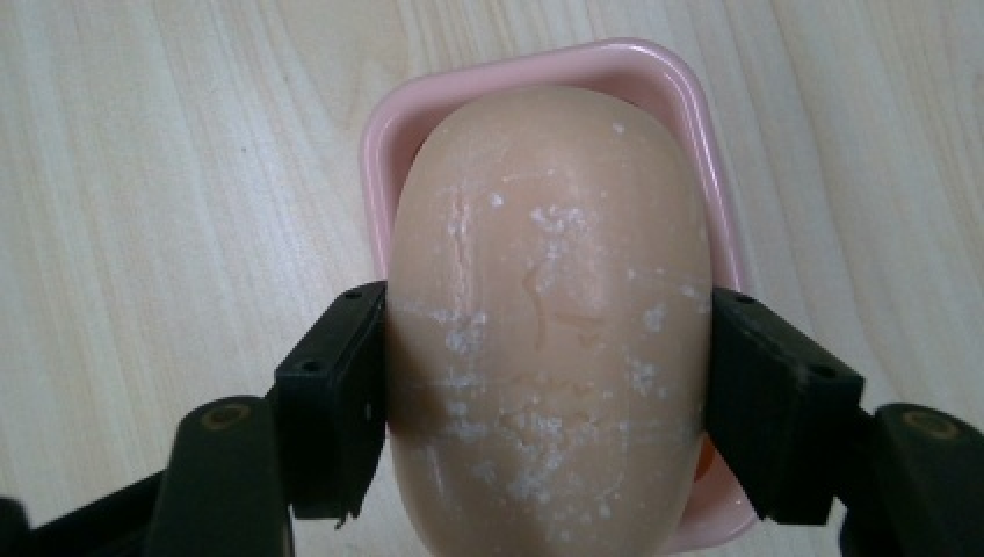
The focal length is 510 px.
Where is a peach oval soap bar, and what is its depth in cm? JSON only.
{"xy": [548, 295], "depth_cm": 6.9}
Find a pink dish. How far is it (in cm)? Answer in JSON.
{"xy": [627, 68], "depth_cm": 12.2}
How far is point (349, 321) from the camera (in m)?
0.08
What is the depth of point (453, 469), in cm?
7.2
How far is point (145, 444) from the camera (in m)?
0.15
